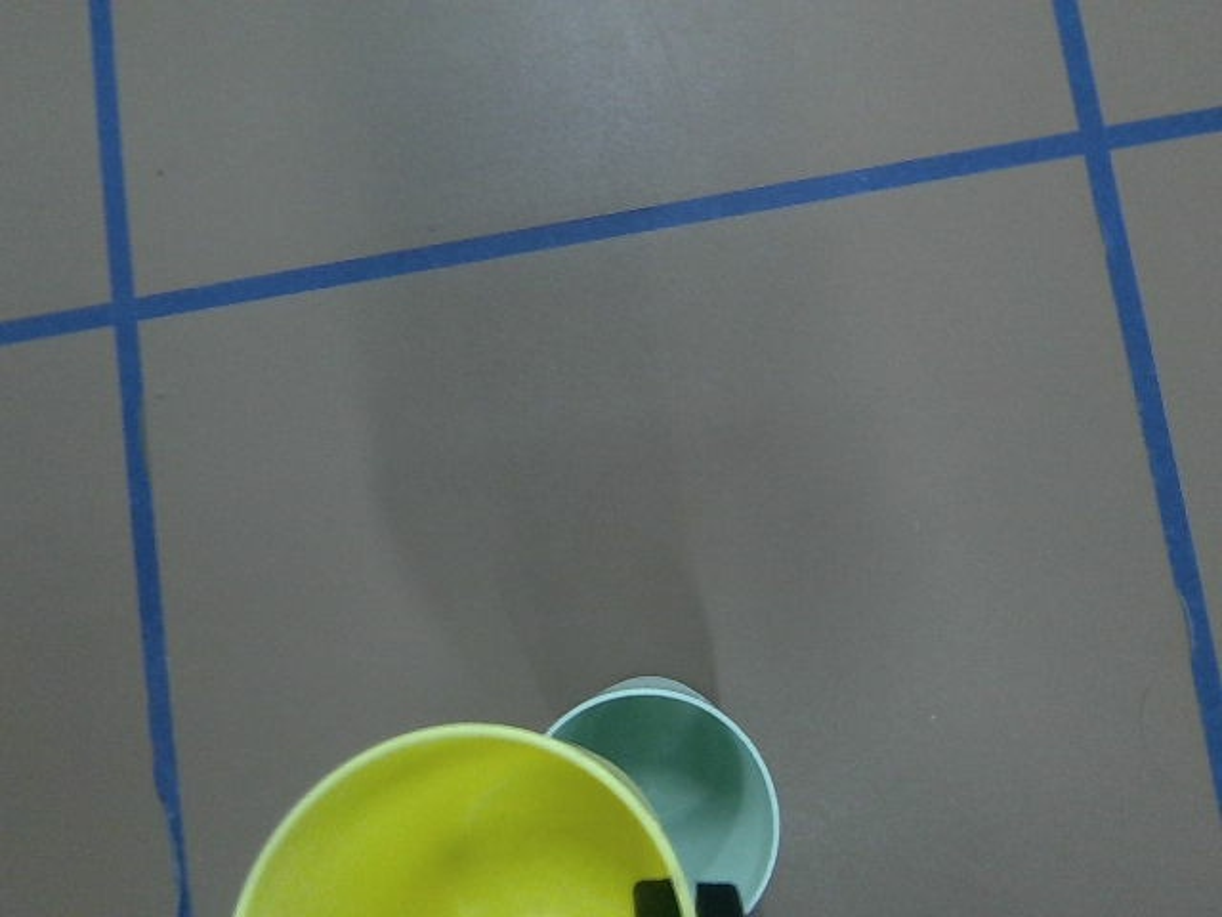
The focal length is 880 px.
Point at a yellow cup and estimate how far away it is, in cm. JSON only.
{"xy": [472, 820], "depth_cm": 21.1}
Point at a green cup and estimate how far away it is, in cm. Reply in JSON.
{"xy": [697, 768], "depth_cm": 33.2}
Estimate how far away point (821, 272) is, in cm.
35.7
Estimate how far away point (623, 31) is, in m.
0.371
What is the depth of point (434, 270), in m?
0.365
